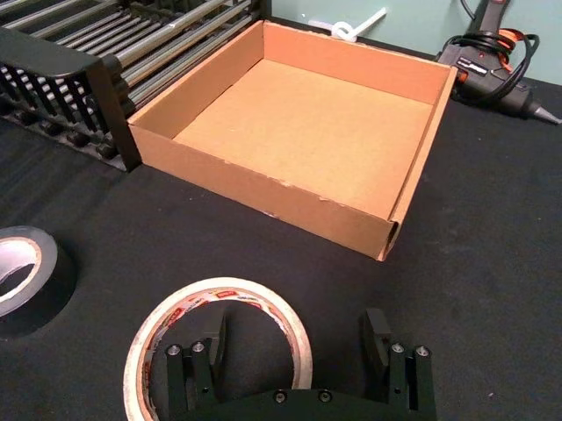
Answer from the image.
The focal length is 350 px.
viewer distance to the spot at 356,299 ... 0.201 m
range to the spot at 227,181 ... 0.235 m
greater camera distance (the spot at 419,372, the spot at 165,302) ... the spot at 165,302
